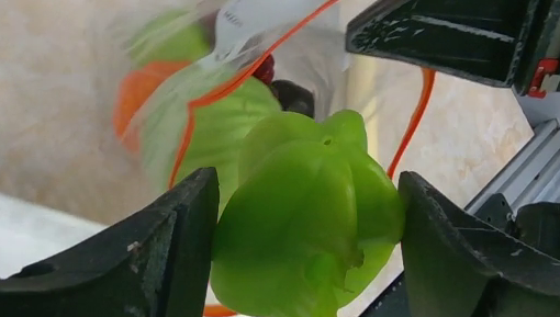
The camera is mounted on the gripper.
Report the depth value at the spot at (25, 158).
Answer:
approximately 36.9 centimetres
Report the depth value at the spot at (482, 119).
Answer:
approximately 65.4 centimetres
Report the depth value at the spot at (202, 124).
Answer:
approximately 25.9 centimetres
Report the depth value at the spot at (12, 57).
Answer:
approximately 37.6 centimetres
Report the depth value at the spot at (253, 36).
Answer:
approximately 24.7 centimetres
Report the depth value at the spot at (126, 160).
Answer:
approximately 40.4 centimetres
